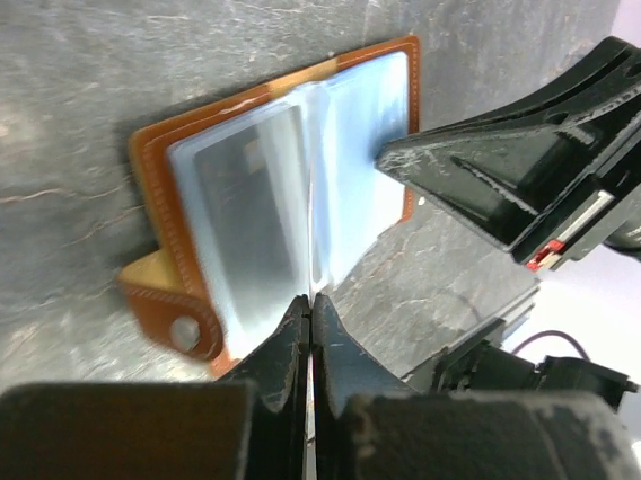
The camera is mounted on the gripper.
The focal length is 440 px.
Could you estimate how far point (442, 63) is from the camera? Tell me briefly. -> Point (442, 63) has a depth from the camera of 26.7 cm.
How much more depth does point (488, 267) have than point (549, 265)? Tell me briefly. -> From the camera, point (488, 267) is more distant than point (549, 265) by 25.9 cm.
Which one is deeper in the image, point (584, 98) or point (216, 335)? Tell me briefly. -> Between point (216, 335) and point (584, 98), the object deeper in the scene is point (584, 98).
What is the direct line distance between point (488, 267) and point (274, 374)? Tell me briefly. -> Point (488, 267) and point (274, 374) are 43.0 cm apart.
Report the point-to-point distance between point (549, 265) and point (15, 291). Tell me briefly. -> A straight line from point (549, 265) to point (15, 291) would be 21.4 cm long.
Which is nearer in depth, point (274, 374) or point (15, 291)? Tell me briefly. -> Between point (274, 374) and point (15, 291), the one closer to the camera is point (274, 374).
